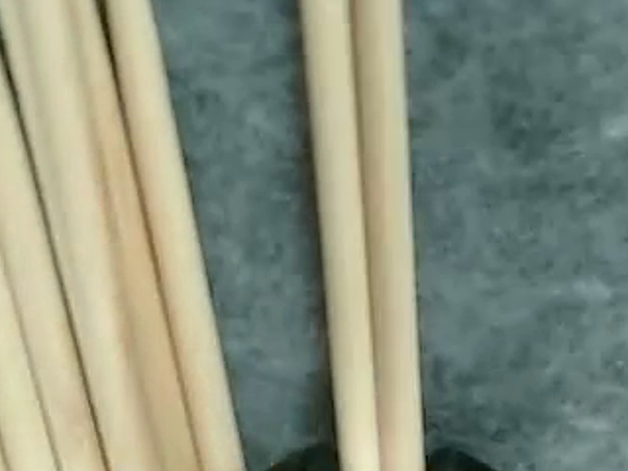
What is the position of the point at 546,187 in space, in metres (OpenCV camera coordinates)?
(0.030, -0.006, 0.112)

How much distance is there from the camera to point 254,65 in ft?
0.369

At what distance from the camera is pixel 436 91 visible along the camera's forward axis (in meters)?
0.111

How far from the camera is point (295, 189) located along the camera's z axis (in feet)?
0.375

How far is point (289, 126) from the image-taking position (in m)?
0.113

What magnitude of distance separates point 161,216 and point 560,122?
5.1cm

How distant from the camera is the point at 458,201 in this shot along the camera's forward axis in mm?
113

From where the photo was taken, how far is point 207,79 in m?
0.113

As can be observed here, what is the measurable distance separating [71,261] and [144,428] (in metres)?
0.023

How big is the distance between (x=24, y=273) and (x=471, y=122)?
0.058 metres

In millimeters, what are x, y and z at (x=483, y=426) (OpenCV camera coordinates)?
(23, 26, 117)

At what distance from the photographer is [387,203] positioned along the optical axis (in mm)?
110

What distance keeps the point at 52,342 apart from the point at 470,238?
54 mm

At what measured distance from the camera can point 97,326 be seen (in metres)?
0.110

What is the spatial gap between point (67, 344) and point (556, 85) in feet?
0.227

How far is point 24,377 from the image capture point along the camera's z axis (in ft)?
0.376

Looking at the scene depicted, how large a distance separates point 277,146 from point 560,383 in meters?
0.049

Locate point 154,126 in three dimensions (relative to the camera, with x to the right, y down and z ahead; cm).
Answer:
(-1.9, -1.3, 11.1)
